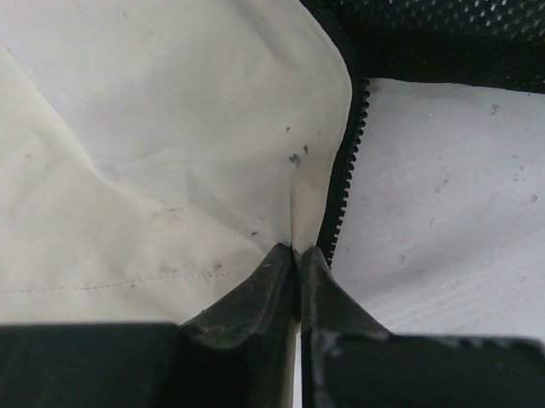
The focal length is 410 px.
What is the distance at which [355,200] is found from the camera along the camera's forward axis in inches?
5.70

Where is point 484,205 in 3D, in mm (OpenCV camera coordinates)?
(77, 0, 142)

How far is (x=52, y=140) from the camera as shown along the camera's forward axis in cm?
14.3

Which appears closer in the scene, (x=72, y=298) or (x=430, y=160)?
(x=430, y=160)

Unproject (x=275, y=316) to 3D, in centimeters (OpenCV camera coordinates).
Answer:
(0.1, 2.3, 8.4)

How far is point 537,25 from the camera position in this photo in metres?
0.105

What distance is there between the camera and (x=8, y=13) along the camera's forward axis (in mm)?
126

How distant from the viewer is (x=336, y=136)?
12.9cm

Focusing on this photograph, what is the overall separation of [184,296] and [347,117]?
88 mm

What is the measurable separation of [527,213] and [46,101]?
0.557 feet

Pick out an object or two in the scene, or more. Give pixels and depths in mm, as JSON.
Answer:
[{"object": "zipper", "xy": [350, 156], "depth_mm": 133}]

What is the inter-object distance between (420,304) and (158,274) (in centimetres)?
10.2

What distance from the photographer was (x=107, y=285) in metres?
0.159

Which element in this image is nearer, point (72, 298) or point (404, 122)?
point (404, 122)

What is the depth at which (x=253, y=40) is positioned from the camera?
120 mm

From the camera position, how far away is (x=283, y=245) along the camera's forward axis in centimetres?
14.2

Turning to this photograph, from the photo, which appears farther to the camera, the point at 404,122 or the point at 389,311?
the point at 389,311

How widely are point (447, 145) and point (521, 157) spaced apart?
0.027 meters
